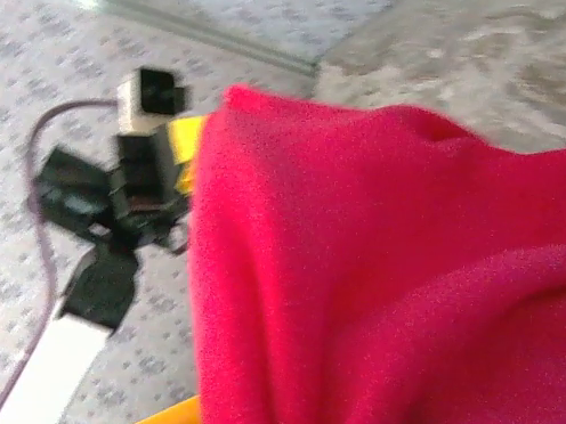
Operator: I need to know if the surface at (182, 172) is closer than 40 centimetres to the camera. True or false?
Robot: true
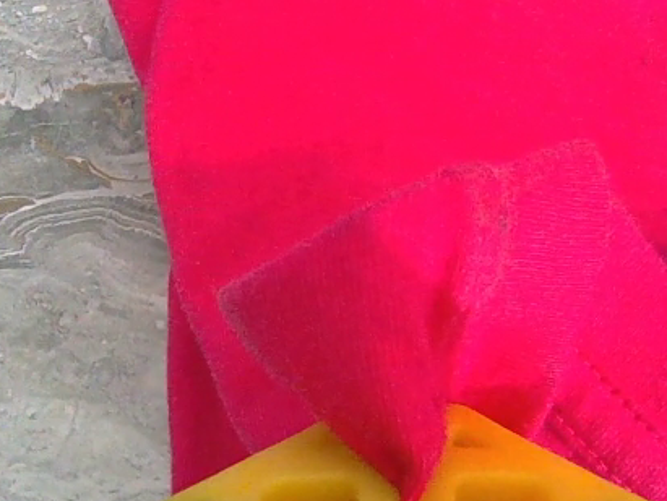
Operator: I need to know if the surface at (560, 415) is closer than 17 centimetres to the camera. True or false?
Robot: true
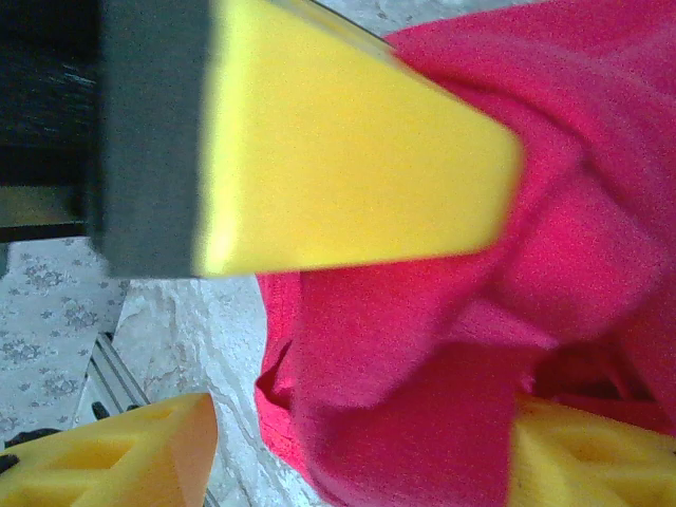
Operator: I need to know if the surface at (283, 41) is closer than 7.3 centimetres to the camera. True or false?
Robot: true
